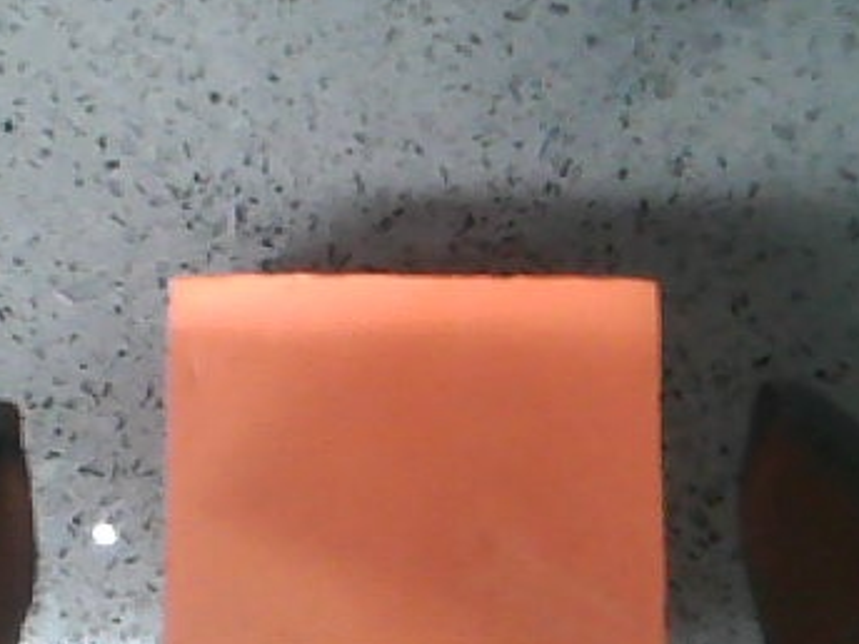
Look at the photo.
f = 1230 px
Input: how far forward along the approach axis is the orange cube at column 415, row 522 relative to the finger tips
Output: 2.1 cm or so.
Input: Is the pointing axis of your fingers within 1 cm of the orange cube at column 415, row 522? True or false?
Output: false
